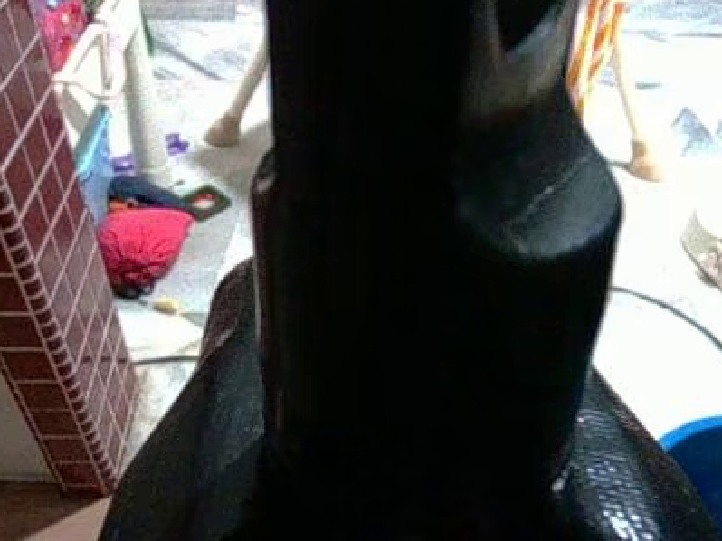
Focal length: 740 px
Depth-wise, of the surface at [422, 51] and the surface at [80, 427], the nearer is the surface at [422, 51].
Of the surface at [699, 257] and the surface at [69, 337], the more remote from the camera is the surface at [699, 257].
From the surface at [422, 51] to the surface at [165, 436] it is 4.0cm.
